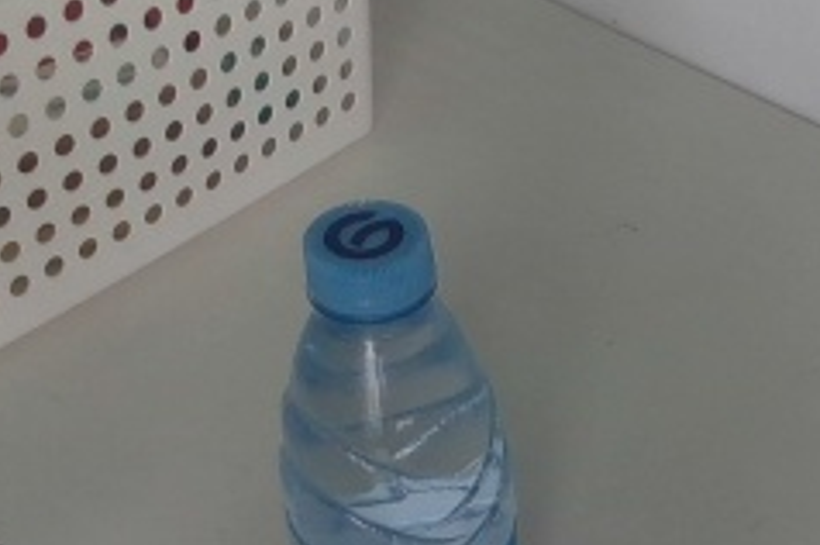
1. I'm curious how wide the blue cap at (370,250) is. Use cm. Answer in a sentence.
A grasp on the blue cap at (370,250) requires a jaw opening of about 3.0cm.
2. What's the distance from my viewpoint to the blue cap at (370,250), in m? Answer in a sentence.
The blue cap at (370,250) sits 0.384m from the camera.
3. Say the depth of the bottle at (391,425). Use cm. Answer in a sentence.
The bottle at (391,425) lies at roughly 40.0cm from the camera.
